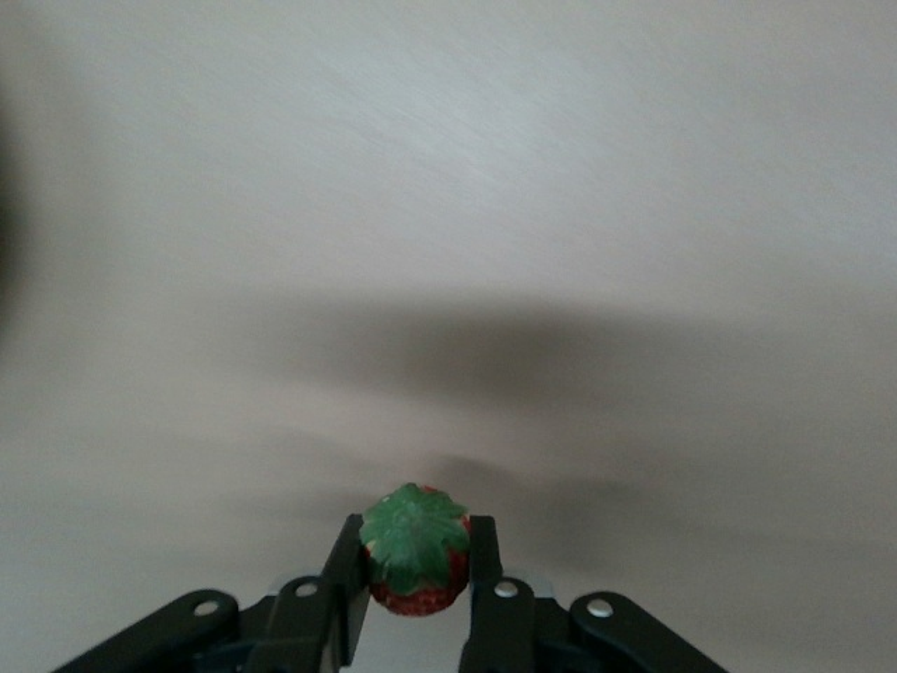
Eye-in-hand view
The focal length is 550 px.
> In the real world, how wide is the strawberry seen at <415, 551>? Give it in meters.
0.026 meters
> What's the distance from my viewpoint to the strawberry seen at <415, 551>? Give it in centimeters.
It's about 13.3 centimeters away.
